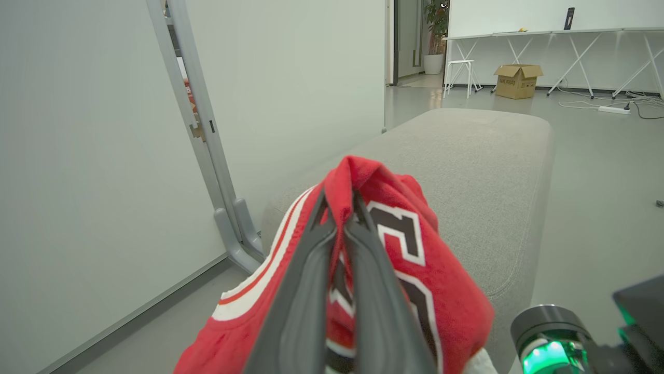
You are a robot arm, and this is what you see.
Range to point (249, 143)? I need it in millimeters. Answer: 815 millimeters
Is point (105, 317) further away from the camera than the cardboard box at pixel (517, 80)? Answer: no
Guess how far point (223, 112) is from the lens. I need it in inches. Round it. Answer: 29 inches
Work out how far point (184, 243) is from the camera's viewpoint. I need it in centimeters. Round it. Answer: 72 centimeters
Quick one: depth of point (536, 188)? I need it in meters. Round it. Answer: 0.56 meters
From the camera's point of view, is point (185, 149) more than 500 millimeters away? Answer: yes
